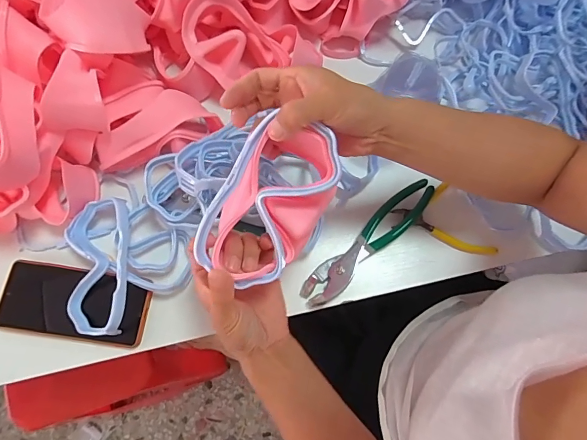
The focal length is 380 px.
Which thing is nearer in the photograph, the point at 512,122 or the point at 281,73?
the point at 281,73

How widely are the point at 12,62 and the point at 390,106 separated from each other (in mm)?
394

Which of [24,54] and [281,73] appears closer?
[281,73]

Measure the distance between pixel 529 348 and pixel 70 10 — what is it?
0.508 meters

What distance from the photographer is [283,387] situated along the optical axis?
339 millimetres

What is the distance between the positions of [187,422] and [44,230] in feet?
2.908

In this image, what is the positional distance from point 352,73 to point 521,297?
1.227 ft

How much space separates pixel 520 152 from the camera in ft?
1.117

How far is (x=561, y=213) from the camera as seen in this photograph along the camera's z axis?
357mm

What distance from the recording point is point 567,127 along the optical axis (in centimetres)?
49.0

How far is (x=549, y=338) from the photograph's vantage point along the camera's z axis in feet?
0.839

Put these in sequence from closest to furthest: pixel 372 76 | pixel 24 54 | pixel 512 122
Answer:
1. pixel 512 122
2. pixel 24 54
3. pixel 372 76

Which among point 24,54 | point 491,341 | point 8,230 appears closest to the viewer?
point 491,341

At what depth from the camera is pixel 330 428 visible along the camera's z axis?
0.336m

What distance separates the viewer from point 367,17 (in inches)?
19.33

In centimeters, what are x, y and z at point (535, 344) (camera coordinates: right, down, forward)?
(16.6, 8.6, 26.1)

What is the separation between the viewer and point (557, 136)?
354mm

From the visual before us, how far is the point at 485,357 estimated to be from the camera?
0.293m

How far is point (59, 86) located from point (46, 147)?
0.068m

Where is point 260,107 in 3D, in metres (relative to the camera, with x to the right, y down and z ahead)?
(-0.030, -0.101, 0.342)

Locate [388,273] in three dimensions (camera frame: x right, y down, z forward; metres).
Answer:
(0.114, 0.064, 0.456)

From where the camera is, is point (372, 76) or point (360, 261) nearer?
point (360, 261)

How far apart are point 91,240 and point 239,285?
0.249 m
